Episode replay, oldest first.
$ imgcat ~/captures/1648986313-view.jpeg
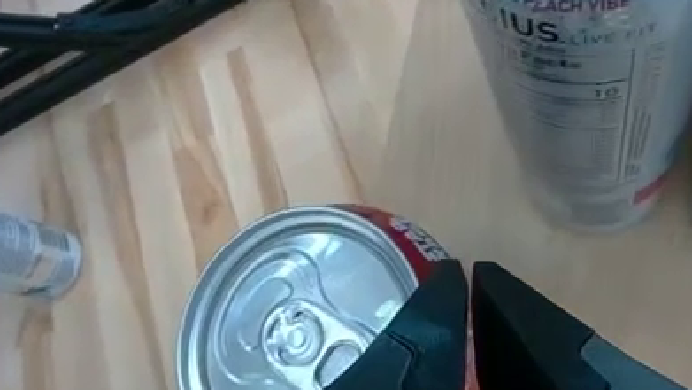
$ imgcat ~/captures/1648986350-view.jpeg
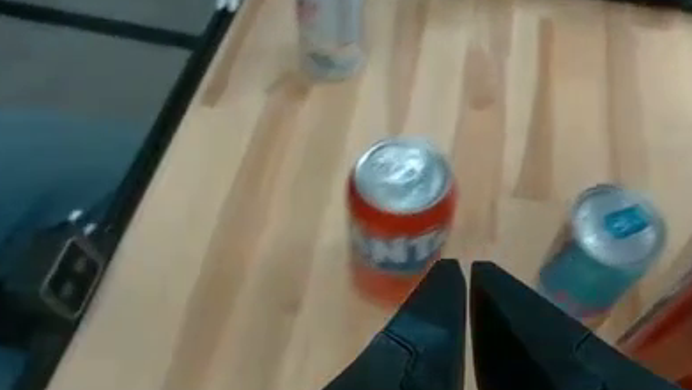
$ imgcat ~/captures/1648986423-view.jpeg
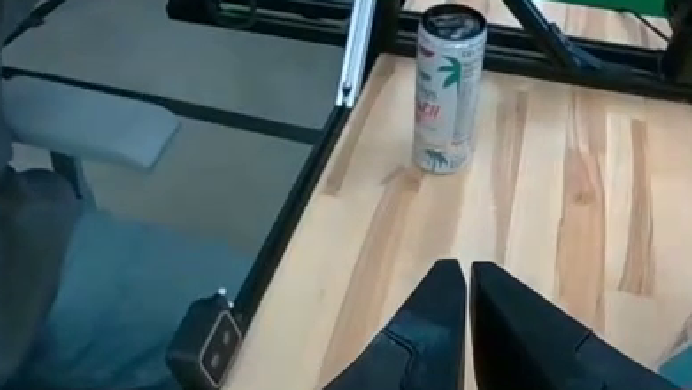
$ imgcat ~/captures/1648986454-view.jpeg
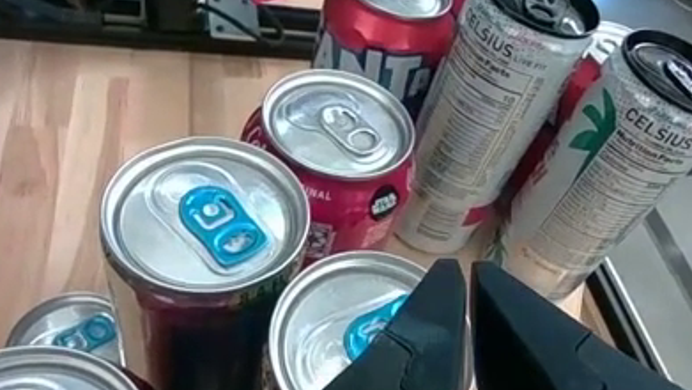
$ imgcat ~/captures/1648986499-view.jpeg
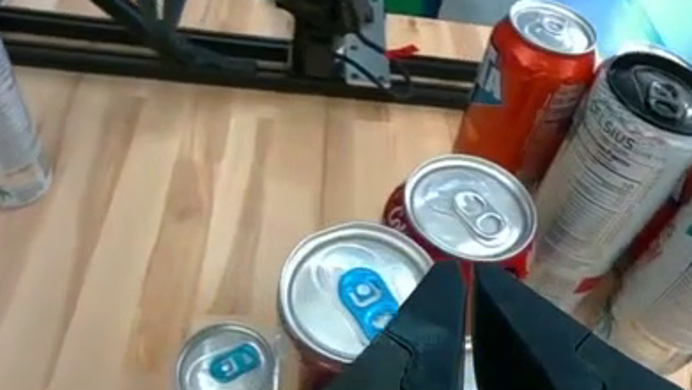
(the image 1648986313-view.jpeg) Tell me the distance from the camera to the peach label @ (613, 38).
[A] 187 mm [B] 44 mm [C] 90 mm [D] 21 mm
[C]
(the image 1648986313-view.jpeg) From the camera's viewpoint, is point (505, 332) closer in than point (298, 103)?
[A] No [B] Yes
[B]
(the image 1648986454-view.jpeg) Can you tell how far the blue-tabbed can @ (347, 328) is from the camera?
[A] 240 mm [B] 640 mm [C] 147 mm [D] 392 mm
[C]
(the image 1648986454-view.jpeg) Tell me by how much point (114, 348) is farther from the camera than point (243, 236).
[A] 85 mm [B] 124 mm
[B]
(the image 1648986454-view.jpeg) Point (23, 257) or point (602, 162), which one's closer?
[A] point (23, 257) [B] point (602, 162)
[B]
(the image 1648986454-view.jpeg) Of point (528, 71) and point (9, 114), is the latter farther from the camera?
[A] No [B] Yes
[B]
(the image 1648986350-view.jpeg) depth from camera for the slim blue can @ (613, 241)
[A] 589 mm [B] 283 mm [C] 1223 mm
[B]
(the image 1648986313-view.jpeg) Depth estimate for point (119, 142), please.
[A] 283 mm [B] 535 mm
[B]
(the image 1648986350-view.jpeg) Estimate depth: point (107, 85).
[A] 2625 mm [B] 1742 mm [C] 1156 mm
[B]
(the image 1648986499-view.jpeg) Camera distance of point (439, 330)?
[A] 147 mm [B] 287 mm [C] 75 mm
[C]
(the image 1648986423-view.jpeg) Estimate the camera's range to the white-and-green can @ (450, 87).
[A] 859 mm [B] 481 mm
[B]
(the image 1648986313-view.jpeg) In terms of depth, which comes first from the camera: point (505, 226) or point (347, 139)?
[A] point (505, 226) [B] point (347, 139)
[A]
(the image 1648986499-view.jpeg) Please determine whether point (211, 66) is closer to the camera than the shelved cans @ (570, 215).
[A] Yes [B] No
[B]
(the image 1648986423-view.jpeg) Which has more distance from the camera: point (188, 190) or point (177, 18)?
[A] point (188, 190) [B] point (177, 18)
[A]
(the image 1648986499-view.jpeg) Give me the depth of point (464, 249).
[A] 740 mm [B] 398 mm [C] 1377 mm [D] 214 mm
[D]
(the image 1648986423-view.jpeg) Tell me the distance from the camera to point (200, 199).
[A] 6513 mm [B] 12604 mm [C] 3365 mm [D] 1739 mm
[D]
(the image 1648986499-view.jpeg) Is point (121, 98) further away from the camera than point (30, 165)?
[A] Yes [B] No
[A]
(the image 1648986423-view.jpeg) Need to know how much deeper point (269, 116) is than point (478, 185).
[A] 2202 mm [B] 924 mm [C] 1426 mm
[C]
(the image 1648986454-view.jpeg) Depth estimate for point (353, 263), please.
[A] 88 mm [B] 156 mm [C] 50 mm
[B]
